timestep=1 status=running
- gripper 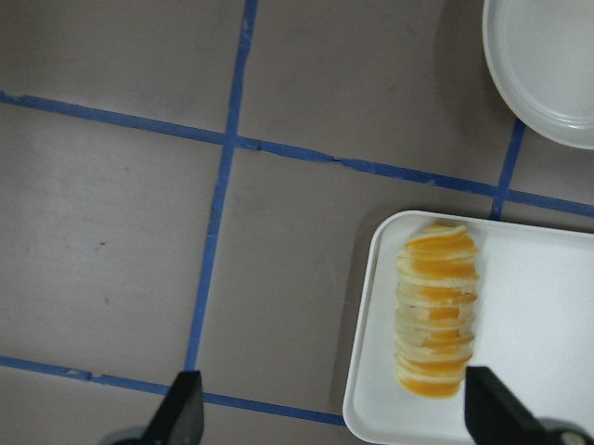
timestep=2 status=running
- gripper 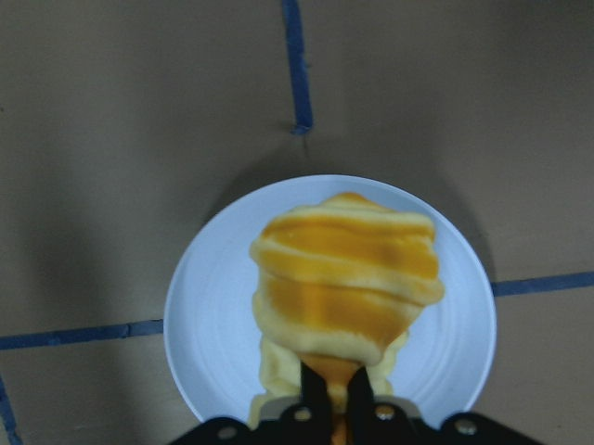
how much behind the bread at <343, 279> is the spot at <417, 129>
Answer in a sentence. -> The depth gap between the bread at <343, 279> and the farther spot at <417, 129> is 0.107 m.
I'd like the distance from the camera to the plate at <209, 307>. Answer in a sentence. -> Measured from the camera, the plate at <209, 307> is 0.276 m away.
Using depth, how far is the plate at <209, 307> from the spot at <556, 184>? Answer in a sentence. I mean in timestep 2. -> The real-world distance between the plate at <209, 307> and the spot at <556, 184> is approximately 0.229 m.
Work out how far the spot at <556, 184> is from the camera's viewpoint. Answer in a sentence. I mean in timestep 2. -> The photo places the spot at <556, 184> at a depth of 0.262 m.
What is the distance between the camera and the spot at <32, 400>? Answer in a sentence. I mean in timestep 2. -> The estimated depth of the spot at <32, 400> from the camera is 0.317 m.
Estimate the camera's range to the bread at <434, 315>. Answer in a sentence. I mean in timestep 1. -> The camera sees the bread at <434, 315> at a depth of 0.349 m.
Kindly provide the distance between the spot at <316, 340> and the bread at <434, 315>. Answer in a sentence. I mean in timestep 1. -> The distance of the spot at <316, 340> from the bread at <434, 315> is about 0.111 m.
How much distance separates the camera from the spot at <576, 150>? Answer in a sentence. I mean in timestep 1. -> The range from the camera to the spot at <576, 150> is 0.369 m.
